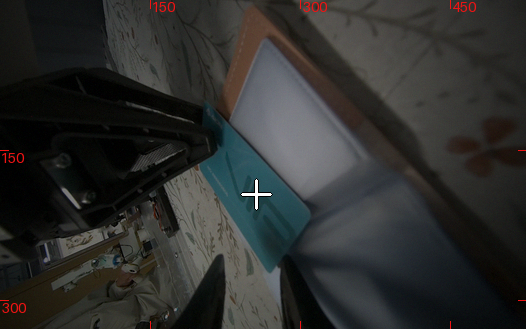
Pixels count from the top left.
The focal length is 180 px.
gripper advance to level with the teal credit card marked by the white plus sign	2 cm.
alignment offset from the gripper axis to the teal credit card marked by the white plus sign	Right: 0 cm and up: 3 cm.
